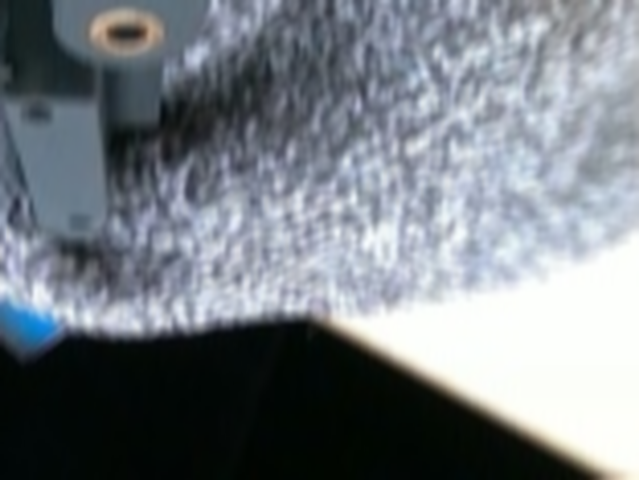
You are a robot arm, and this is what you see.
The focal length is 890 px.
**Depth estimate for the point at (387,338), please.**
57.2 cm

